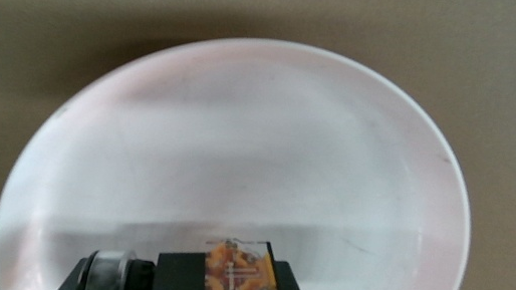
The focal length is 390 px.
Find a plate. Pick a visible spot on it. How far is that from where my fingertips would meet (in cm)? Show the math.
Where the fingertips would meet: at (187, 277), depth ≈ 16.4 cm
Plate: at (278, 141), depth ≈ 15.5 cm
Ahead = object depth - fingertip depth = 15.5 - 16.4 = -0.9 cm
Right of the fingertips ≈ 3.7 cm
Down from the fingertips ≈ -5.7 cm
Distance = √(ahead² + right² + down²) = √((-0.9)² + 3.7² + (-5.7)²) = 6.9 cm
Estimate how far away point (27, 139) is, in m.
0.153
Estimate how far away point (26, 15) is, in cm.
13.7
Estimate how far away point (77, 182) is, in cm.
15.4
